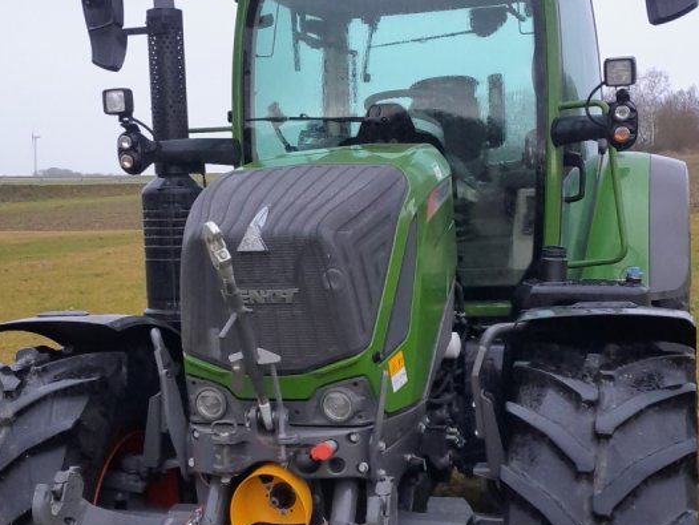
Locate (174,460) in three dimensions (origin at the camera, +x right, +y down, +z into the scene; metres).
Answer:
(-0.58, 0.65, 3.09)

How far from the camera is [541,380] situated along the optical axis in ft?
8.87

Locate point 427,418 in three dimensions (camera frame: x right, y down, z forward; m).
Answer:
(0.25, 0.51, 3.08)

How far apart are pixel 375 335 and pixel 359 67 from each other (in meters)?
1.53

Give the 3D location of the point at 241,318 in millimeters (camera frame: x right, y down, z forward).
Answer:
(-284, 147, 2480)

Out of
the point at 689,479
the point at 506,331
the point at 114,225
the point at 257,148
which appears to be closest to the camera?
the point at 689,479

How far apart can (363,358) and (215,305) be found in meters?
0.45

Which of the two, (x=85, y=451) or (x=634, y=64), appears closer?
(x=85, y=451)

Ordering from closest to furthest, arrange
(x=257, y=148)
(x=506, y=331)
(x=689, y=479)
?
(x=689, y=479) < (x=506, y=331) < (x=257, y=148)

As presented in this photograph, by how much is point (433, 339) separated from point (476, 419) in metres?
0.29

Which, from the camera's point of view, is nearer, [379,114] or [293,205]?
[293,205]

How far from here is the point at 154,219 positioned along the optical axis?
4.22 meters

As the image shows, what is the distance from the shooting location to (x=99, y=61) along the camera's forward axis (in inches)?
149

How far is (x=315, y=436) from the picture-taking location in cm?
255

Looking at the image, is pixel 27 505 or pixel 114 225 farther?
pixel 114 225

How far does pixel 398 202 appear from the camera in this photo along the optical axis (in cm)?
284

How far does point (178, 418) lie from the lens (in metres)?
2.90

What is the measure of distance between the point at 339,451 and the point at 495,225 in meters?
1.53

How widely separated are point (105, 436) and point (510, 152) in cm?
188

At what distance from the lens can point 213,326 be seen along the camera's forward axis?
8.84 ft

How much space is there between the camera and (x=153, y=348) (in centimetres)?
330

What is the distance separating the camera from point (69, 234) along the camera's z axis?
2984 centimetres

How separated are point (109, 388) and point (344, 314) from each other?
37.5 inches
